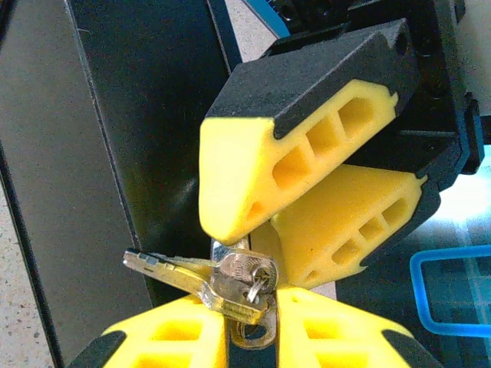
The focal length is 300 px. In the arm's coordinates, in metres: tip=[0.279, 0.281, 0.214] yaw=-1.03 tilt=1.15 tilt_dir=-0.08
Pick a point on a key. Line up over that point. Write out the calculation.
Key: pixel (251, 336)
Where the gripper would land: (24, 304)
Offset right in the image ≈ -0.002 m
Offset up in the image ≈ -0.011 m
Image right, in the arm's axes = (cos(yaw), sin(yaw)) = (cos(-1.03), sin(-1.03)) = (0.515, -0.857)
Image up, in the arm's axes = (-sin(yaw), cos(yaw)) = (0.857, 0.515)
Move = offset right × image right + offset up × image up = -0.002 × (0.515, -0.857) + (-0.011) × (0.857, 0.515) = (-0.010, -0.004) m
Target = tip + move = (0.279, 0.281) + (-0.010, -0.004) = (0.269, 0.277) m
Length of the move = √((-0.010)² + (-0.004)²) = 0.011 m
Lined up already (within 0.02 m)? 0.011 < 0.02, so yes
